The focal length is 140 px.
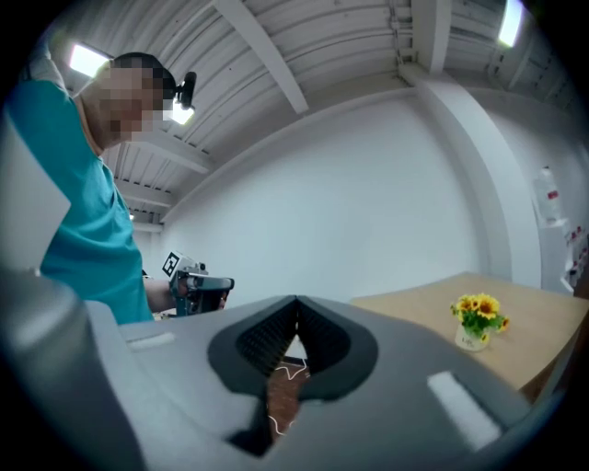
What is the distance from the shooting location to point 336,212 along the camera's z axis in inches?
45.36

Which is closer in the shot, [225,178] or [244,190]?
[244,190]

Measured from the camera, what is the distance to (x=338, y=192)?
1.158 m

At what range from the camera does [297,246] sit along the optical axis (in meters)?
1.286

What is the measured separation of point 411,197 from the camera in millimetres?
888

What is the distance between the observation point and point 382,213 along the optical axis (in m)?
0.988

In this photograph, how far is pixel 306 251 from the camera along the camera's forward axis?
4.075 ft

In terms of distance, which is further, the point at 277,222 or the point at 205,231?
the point at 205,231

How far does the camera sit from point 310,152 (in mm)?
1304

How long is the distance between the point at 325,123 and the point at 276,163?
69.8 centimetres

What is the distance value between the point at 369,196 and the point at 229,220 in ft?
5.370

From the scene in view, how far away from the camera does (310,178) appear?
4.210 feet

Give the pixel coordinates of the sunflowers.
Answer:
[477,317]

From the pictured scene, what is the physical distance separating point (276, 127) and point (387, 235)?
5.387 feet

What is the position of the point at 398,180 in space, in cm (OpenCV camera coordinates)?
(84.7, -42.7, 93.9)

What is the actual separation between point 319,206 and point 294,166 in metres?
0.534

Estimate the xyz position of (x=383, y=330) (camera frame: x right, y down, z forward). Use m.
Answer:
(0.048, 0.053, 0.059)

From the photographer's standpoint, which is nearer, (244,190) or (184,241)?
(244,190)
